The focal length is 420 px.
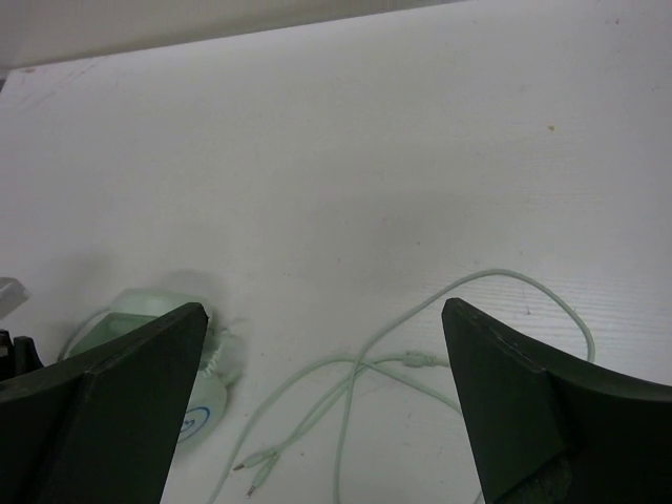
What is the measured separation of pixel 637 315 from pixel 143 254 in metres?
0.546

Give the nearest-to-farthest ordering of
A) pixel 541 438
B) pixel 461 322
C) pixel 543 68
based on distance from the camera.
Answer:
pixel 541 438 → pixel 461 322 → pixel 543 68

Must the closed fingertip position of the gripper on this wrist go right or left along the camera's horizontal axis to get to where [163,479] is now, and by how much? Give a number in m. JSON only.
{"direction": "left", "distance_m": 0.043}

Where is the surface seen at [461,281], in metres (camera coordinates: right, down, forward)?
(0.120, 0.026, 0.402)

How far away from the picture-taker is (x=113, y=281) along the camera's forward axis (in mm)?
541

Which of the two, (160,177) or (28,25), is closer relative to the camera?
(160,177)

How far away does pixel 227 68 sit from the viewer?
0.604m

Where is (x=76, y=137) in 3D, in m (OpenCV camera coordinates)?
(-0.423, -0.191, 0.663)

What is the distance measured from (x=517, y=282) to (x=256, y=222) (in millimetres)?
296

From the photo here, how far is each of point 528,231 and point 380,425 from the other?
0.761 feet

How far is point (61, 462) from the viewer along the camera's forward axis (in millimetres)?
72

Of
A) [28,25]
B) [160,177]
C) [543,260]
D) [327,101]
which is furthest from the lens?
[28,25]

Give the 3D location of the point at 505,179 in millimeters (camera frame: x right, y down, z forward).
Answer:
(171, -78, 423)

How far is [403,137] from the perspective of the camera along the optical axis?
1.559 feet

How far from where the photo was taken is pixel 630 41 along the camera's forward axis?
429 millimetres

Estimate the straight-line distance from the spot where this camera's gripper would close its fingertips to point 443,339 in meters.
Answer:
0.270

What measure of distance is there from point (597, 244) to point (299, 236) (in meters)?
0.299

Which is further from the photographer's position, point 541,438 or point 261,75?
point 261,75

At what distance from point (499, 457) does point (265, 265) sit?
1.310 feet

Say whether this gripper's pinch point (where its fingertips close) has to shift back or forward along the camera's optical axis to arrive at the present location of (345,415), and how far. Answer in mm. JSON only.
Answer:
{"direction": "forward", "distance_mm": 246}

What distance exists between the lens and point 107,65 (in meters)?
0.700

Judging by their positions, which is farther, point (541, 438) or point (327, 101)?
point (327, 101)

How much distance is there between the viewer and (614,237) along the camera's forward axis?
1.225 ft

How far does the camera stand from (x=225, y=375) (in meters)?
0.449

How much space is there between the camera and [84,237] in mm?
584

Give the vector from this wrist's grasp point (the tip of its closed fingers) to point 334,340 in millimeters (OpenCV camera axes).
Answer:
(2, 68, 274)

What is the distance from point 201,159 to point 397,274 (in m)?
0.319
